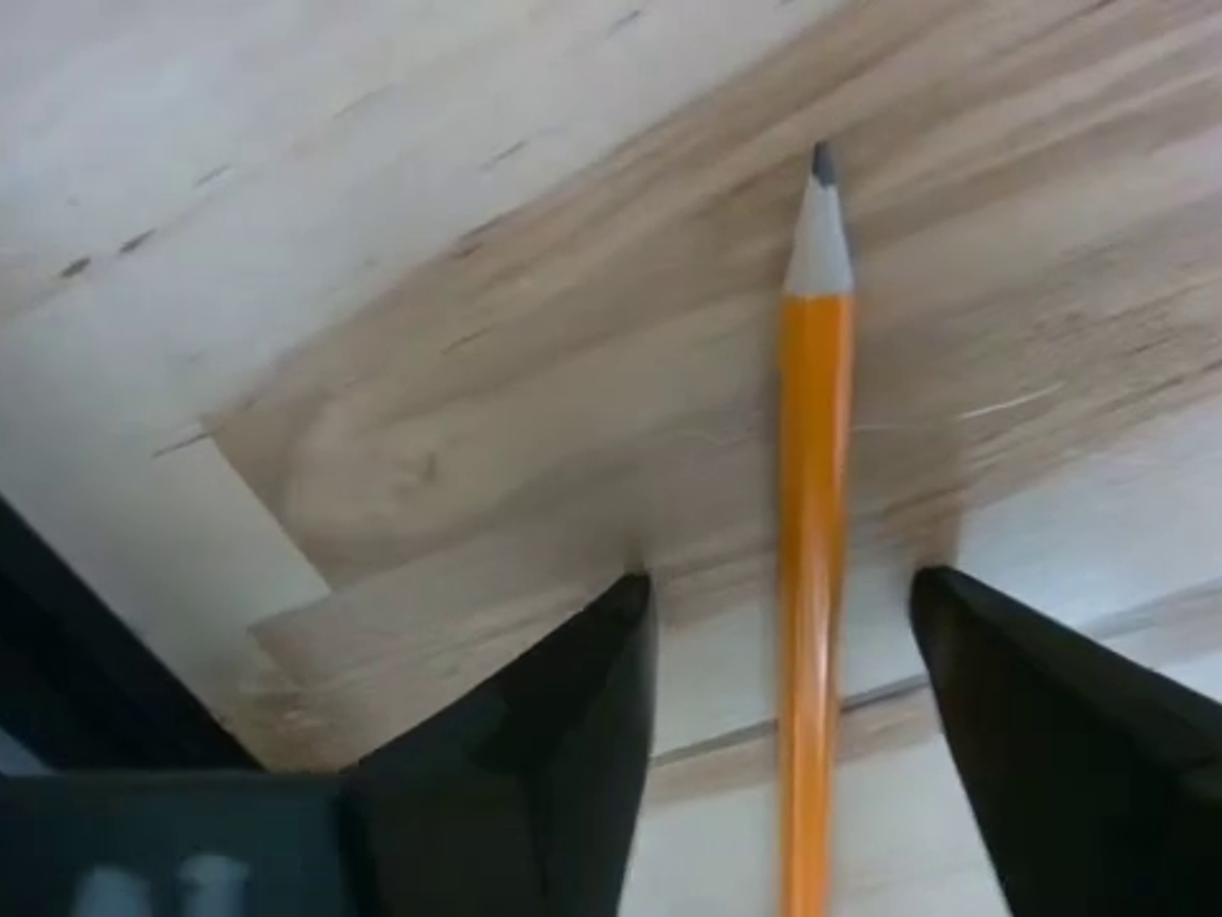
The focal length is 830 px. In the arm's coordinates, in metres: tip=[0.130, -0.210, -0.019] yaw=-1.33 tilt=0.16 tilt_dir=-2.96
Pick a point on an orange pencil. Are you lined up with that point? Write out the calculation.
Orange pencil: pixel (808, 538)
Where the gripper would land: (789, 610)
Gap right in the picture ≈ 0.001 m
Gap up in the picture ≈ 0.013 m
Picture right, in the arm's axes = (cos(yaw), sin(yaw)) = (cos(-1.33), sin(-1.33)) = (0.238, -0.971)
Picture up, in the arm's axes = (-sin(yaw), cos(yaw)) = (0.971, 0.238)
Move = gap right * picture right + gap up * picture up = 0.001 * (0.238, -0.971) + 0.013 * (0.971, 0.238) = (0.013, 0.002) m
New position = tip + move = (0.130, -0.210) + (0.013, 0.002) = (0.143, -0.208) m
Length of the move = sqrt(0.013^2 + 0.002^2) = 0.013 m
Lined up (within 0.02 m)? 0.013 < 0.02, so yes
